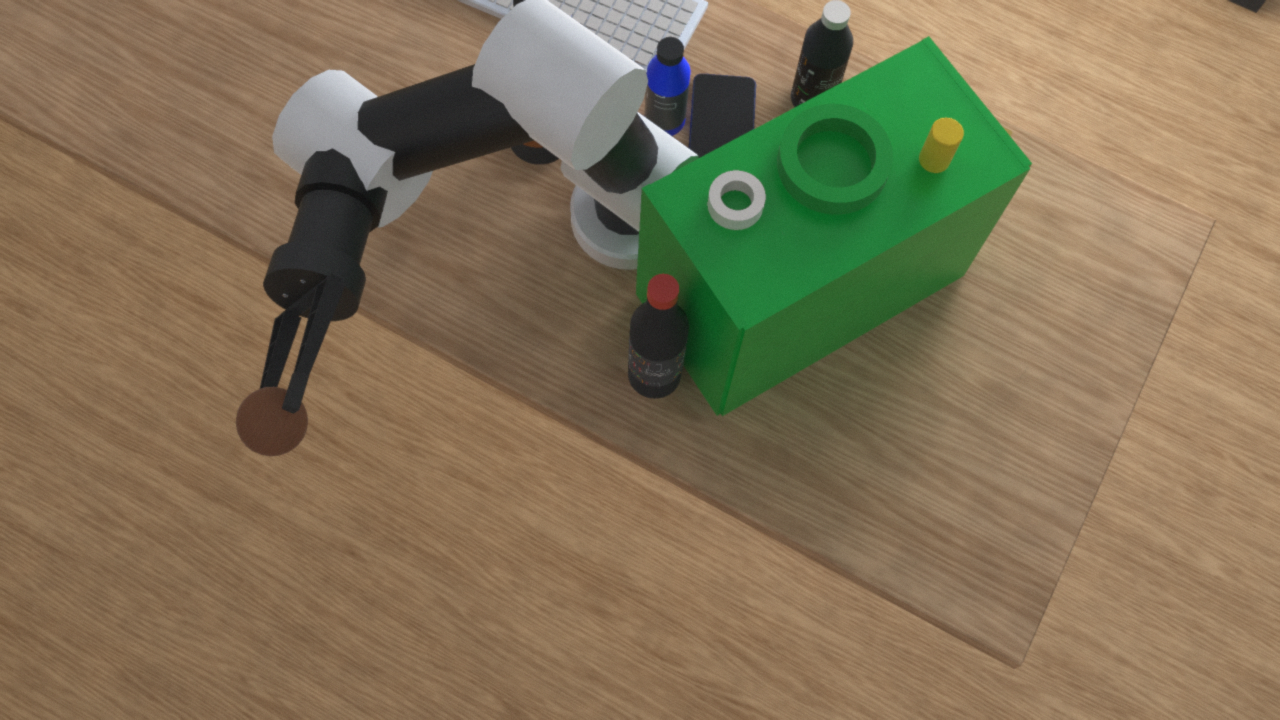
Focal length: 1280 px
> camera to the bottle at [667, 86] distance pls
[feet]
Maybe 4.7ft.
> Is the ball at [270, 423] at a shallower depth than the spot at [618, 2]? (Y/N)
Y
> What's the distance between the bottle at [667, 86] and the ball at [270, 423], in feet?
They're about 2.1ft apart.
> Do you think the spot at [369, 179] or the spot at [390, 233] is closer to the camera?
The spot at [369, 179] is nearer the lens.
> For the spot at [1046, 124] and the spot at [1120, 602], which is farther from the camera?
The farther one is the spot at [1046, 124].
